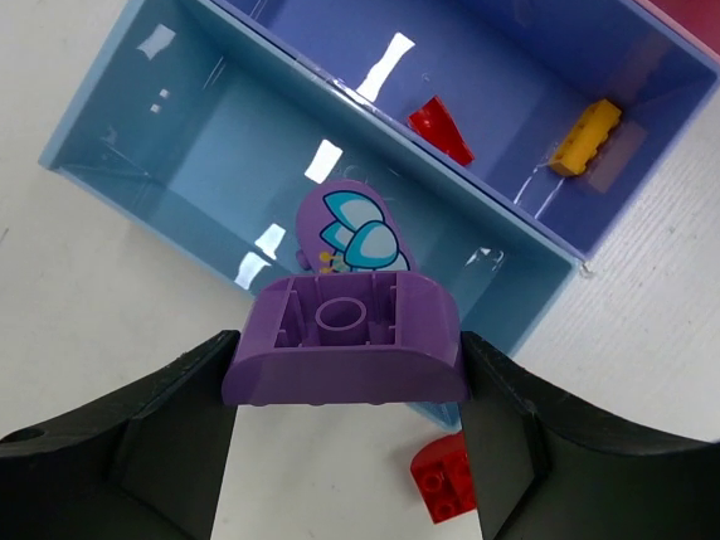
Where would you grab the yellow brick at (587, 137), its right or left side, to pull it in toward the middle of the image?
left

If the loose red brick at (443, 478) and the yellow brick at (587, 137) were swept leftward together in the camera's view, which of the loose red brick at (443, 478) or the yellow brick at (587, 137) would be at the back, liable to be bumped from behind?
the yellow brick

Sweeping upward from the bottom border of the picture, would the red wedge be reached before the loose red brick at (443, 478)?
no

In standard image coordinates, where y grows downward, which of the loose red brick at (443, 478) or the yellow brick at (587, 137) has the smaller y value?
the yellow brick

If a hook dragged the light blue bin at (111, 105) horizontally until it lined up with the picture's centre, would it move left or right?
right

When handing tools across in bottom-to-top image order, which of the purple brick at (343, 332) or the red wedge passes over last?
the red wedge

